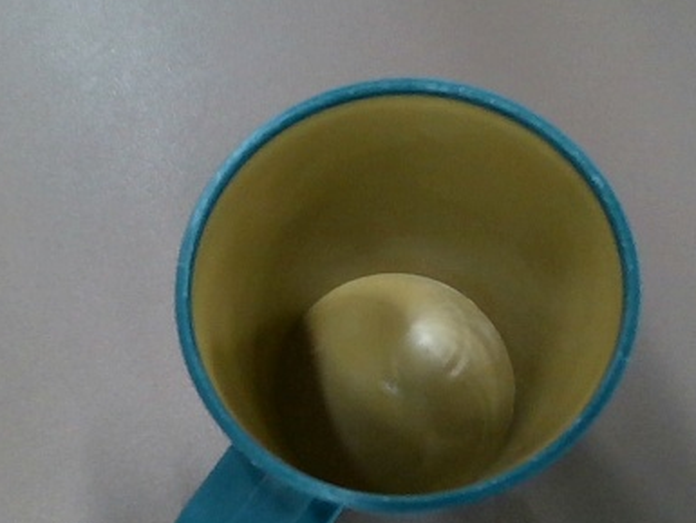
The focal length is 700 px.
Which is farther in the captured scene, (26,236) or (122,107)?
(122,107)

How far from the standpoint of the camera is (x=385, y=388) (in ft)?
0.70

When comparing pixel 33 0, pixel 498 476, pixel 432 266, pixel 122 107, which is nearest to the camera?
pixel 498 476

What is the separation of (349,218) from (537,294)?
5.2 cm

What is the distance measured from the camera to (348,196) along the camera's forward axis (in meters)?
0.17

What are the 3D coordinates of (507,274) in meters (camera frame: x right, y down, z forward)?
(0.043, 0.003, 0.188)

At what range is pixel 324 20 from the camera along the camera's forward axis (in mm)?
273

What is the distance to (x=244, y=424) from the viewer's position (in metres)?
0.13

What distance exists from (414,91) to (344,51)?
0.447 ft

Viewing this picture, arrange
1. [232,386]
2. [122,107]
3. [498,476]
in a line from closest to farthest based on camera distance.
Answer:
1. [498,476]
2. [232,386]
3. [122,107]

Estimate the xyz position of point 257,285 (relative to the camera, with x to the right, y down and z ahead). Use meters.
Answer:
(-0.022, 0.006, 0.173)

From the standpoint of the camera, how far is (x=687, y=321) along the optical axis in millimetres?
219

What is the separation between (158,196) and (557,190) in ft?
0.49

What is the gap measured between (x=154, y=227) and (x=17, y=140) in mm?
67

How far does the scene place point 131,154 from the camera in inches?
9.95

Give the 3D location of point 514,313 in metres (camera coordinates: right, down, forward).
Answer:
(0.047, 0.015, 0.198)

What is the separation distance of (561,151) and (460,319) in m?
0.09

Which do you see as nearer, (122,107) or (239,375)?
(239,375)

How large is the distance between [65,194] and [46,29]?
0.254 feet

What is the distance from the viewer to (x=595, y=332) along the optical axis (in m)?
0.14

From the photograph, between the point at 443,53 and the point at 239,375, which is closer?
the point at 239,375

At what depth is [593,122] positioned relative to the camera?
0.25 metres

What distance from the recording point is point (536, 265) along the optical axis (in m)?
0.17
